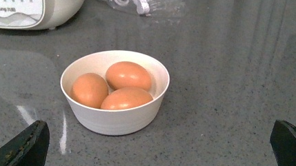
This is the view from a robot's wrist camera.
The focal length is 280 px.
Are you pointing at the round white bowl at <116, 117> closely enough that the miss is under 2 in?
nope

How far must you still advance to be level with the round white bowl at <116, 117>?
roughly 4.9 in

